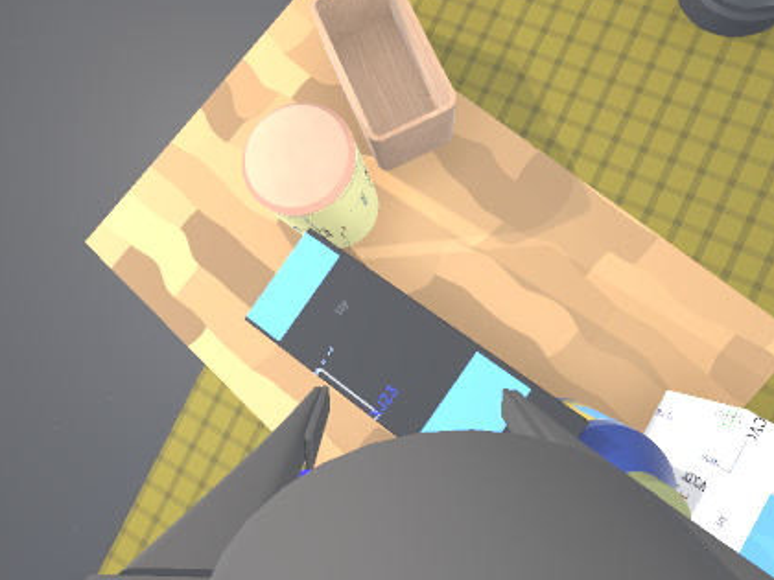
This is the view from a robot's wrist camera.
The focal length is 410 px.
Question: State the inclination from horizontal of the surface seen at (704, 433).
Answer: Approx. 90°.

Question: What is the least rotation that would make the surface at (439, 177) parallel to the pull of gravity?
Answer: Approx. 90°.

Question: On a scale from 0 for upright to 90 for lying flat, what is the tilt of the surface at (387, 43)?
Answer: Approx. 90°.

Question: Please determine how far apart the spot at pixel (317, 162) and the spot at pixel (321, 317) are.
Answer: Approx. 9 cm.

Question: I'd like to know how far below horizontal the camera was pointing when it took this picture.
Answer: Approx. 81°.

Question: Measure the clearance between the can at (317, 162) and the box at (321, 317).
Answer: Approx. 1 cm.

